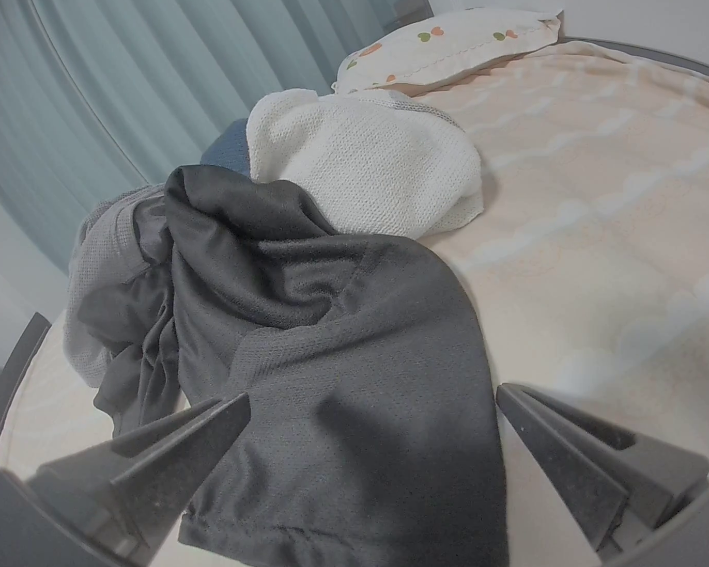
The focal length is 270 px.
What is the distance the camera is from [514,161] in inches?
6.68

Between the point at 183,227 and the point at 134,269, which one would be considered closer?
the point at 183,227

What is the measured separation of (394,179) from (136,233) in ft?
0.744

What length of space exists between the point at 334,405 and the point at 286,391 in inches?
0.94

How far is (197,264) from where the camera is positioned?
15.0 cm

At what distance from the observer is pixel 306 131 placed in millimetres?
138

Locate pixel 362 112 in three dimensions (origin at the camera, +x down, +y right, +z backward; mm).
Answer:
(-100, 4, -138)

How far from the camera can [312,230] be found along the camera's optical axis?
14.5 cm

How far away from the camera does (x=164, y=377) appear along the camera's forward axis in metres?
0.177

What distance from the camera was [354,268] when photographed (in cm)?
13.7

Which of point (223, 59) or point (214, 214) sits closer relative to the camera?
point (214, 214)

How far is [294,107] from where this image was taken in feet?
0.443

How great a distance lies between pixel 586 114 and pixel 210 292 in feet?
1.116

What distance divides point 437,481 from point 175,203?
7.50 inches

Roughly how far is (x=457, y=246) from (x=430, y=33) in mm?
440

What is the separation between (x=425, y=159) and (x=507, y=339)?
0.343 ft

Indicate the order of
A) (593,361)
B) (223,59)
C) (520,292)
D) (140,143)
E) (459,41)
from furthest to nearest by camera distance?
(140,143) > (223,59) > (459,41) > (520,292) > (593,361)

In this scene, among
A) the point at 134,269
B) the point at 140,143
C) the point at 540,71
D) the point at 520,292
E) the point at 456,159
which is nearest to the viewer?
the point at 520,292

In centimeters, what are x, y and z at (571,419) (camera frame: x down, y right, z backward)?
(3.9, 5.9, -5.6)

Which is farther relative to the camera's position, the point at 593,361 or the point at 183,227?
the point at 183,227

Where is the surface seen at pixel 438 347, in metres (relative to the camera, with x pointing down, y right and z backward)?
(0.027, 0.035, -0.108)

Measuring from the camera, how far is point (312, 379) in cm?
11.6

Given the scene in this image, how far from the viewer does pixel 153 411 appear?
15.8 cm
